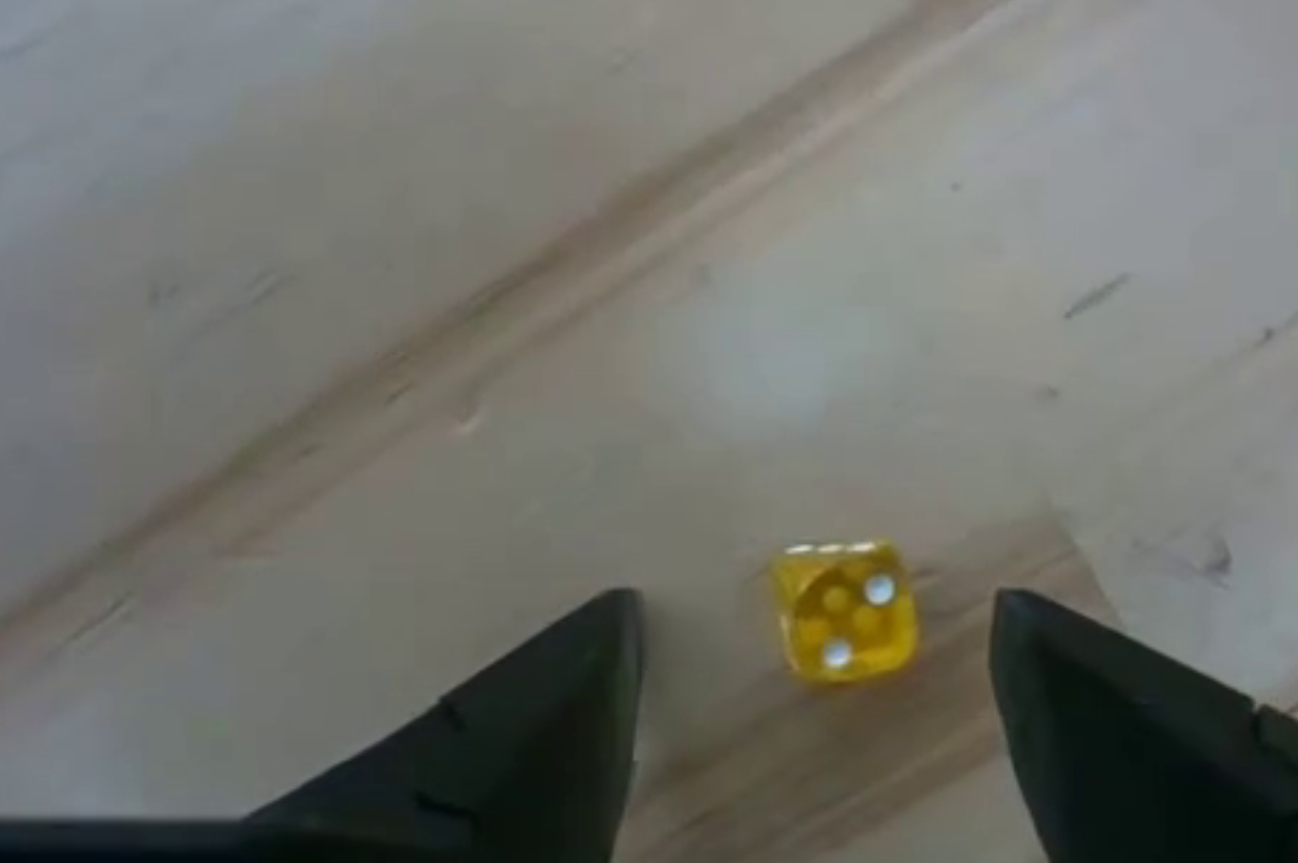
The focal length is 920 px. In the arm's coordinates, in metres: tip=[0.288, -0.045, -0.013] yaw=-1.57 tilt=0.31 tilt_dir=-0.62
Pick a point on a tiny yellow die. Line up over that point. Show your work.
Tiny yellow die: pixel (842, 583)
Spot straight below the gripper: (825, 622)
Offset right in the picture ≈ 0.001 m
Offset up in the picture ≈ 0.005 m
Picture right, in the arm's axes = (cos(yaw), sin(yaw)) = (cos(-1.57), sin(-1.57)) = (0.001, -1.000)
Picture up, in the arm's axes = (-sin(yaw), cos(yaw)) = (1.000, 0.001)
Move = offset right × picture right + offset up × picture up = 0.001 × (0.001, -1.000) + 0.005 × (1.000, 0.001) = (0.005, -0.001) m
Target = tip + move = (0.288, -0.045) + (0.005, -0.001) = (0.293, -0.046) m
Distance to move = √(0.005² + (-0.001)²) = 0.005 m
Lined up before the move (within 0.02 m)? 0.005 < 0.02, so yes
